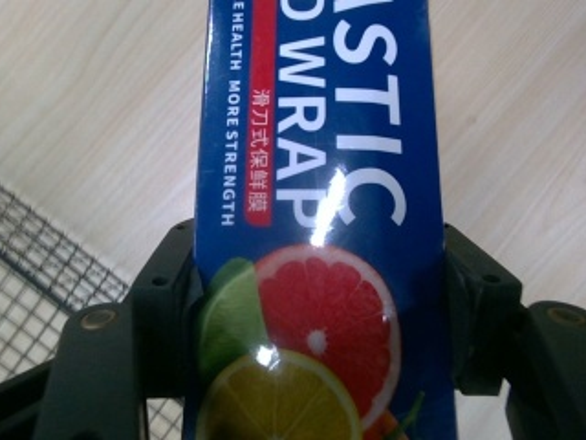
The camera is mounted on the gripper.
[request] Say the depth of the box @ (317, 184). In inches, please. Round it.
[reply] Its depth is about 3 in.
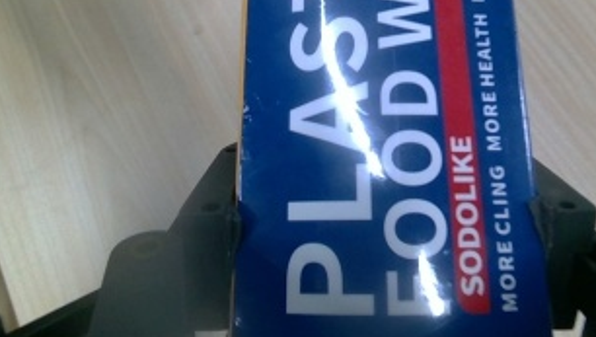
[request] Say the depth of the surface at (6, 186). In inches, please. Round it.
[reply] Its depth is about 10 in.
